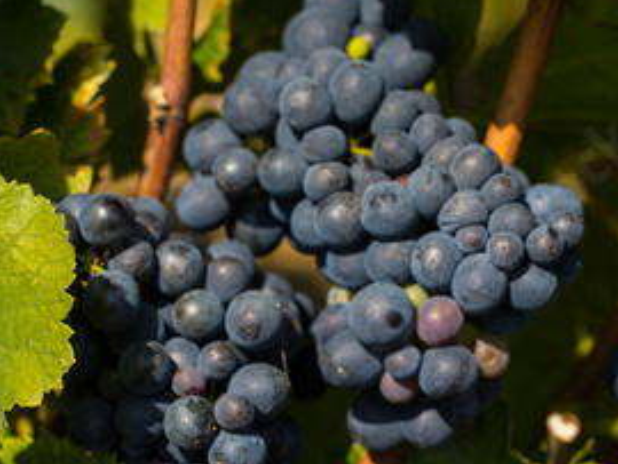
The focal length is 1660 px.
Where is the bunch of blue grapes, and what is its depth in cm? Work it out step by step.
Pixel: (383, 211)
Edge pixels: (287, 24), (484, 403)
Apparent size = sqrt((484 - 287)^2 + (403 - 24)^2) = 427 px
Actual size ≈ 10.4 cm
Distance from the camera = focal length * actual size / apparent size = 1660 * 10.4 / 427 = 40.4 cm
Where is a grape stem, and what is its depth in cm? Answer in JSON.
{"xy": [500, 142], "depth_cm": 42.2}
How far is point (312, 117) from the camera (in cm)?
40.5
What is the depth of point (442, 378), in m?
0.391
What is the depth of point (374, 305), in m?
0.389
